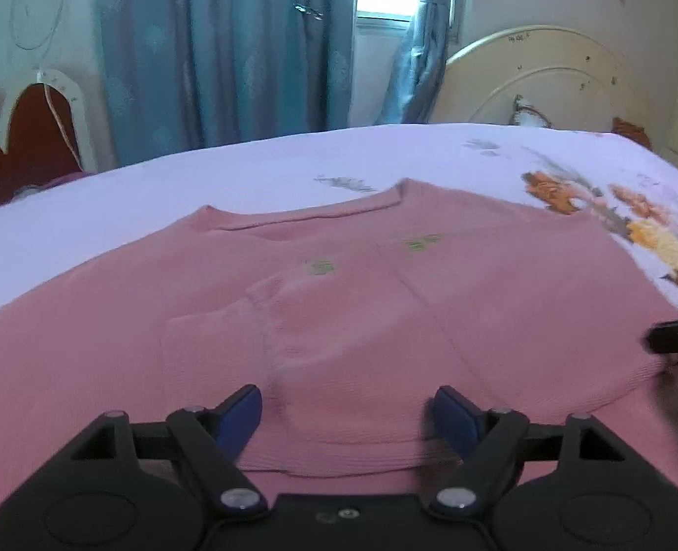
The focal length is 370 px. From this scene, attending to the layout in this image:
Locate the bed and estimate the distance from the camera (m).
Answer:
[260, 179], 0.358 m

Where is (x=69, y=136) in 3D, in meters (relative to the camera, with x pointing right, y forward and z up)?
(-0.975, 0.997, 0.528)

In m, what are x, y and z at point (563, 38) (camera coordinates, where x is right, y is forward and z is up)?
(1.036, 1.224, 1.158)

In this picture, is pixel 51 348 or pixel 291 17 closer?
pixel 51 348

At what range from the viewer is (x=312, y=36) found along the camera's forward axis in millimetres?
1037

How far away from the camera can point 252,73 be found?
42.39 inches

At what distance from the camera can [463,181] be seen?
1.205 feet

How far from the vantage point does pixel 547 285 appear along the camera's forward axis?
0.227 m

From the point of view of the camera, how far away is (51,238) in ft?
0.923

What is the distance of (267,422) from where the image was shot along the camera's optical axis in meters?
0.144

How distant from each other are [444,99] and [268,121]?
2.320 ft

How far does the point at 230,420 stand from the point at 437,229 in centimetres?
21.7

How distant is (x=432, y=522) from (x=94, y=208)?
0.407 metres

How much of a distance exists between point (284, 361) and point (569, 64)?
1.936 m

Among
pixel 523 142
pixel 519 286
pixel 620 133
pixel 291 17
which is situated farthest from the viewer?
pixel 620 133

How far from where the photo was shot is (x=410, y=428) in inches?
5.62

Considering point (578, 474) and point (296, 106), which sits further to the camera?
point (296, 106)

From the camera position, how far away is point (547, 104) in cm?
140.6

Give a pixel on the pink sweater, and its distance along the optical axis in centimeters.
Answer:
(358,327), 19.0 centimeters
